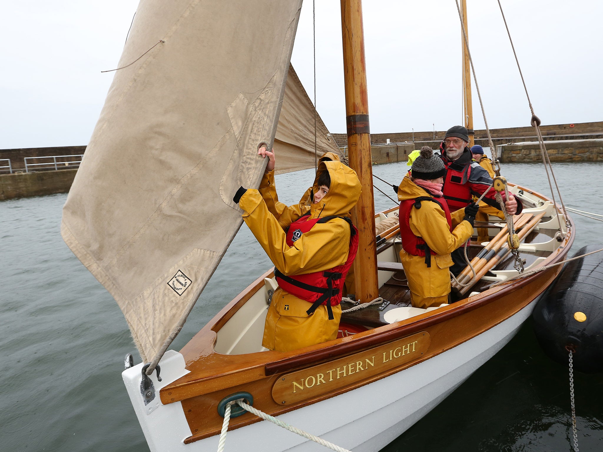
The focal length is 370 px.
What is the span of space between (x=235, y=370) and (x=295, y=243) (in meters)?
0.79

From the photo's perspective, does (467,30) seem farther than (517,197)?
Yes

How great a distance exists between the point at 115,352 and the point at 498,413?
15.9 ft

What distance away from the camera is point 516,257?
3.73 metres

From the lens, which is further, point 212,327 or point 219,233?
point 212,327

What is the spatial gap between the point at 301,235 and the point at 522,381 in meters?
3.43

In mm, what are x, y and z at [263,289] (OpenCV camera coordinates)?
(-368, 610, 3566)

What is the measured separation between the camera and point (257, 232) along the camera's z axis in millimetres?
2043

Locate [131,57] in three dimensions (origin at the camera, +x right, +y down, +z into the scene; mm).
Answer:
(-963, -953, 2092)

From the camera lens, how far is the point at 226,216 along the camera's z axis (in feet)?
6.81

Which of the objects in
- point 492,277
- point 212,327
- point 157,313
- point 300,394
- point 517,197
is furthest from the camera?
point 517,197

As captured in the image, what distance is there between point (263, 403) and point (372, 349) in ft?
2.59

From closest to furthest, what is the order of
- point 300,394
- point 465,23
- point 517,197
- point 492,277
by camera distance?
point 300,394 < point 492,277 < point 517,197 < point 465,23

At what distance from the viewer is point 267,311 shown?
137 inches

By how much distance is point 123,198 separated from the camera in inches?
76.7

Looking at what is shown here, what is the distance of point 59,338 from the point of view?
5691 millimetres

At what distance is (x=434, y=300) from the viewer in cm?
313

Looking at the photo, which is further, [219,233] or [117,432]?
[117,432]

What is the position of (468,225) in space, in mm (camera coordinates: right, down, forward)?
(1352, -1, 3000)

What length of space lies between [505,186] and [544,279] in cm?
159

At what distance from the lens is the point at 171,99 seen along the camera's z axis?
2.03m

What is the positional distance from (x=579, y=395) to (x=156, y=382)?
13.9 feet

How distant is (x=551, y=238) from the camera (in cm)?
525
